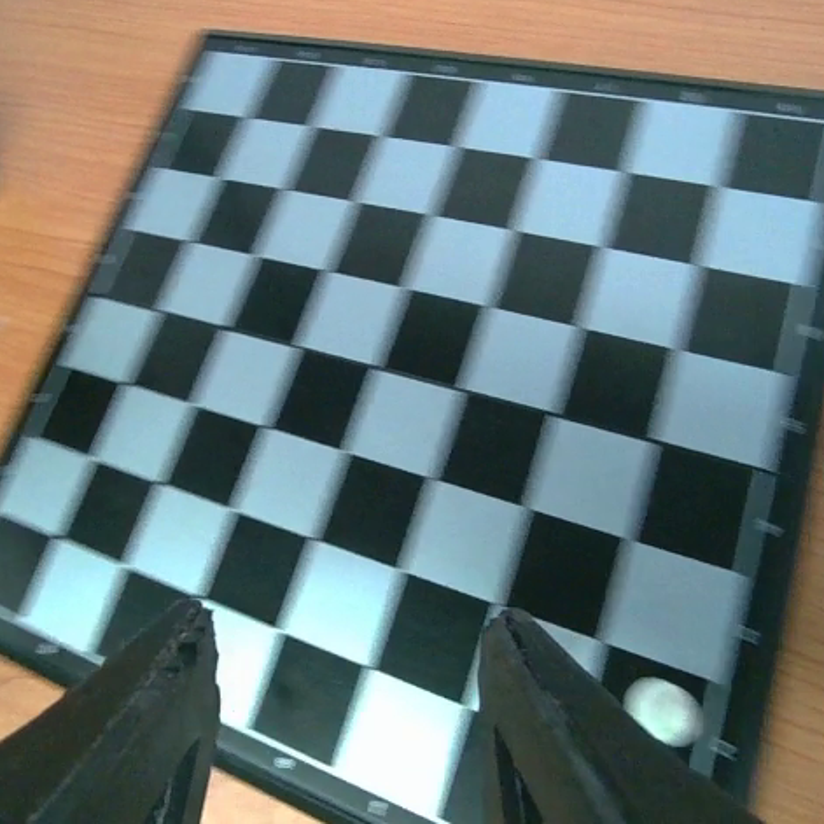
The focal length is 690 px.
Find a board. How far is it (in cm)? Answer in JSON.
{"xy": [441, 342], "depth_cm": 24.3}
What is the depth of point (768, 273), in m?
0.224
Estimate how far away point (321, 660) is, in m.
0.218
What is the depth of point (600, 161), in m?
0.251
